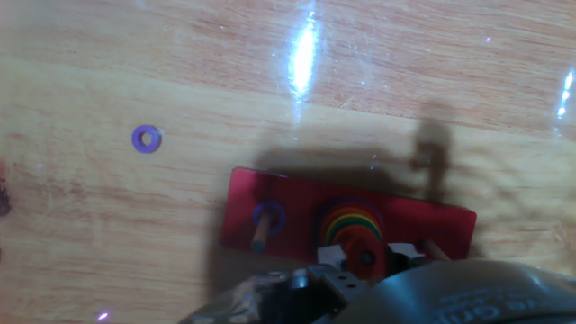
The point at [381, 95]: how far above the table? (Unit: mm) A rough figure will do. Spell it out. zero millimetres
